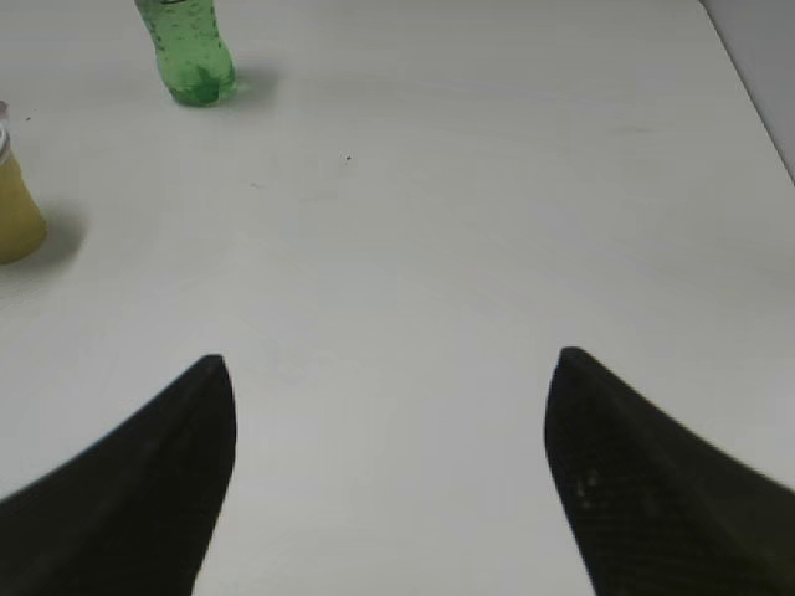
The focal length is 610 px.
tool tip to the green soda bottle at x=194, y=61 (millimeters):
438
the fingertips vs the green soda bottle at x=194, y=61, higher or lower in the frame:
lower
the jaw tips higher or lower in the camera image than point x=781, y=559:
higher
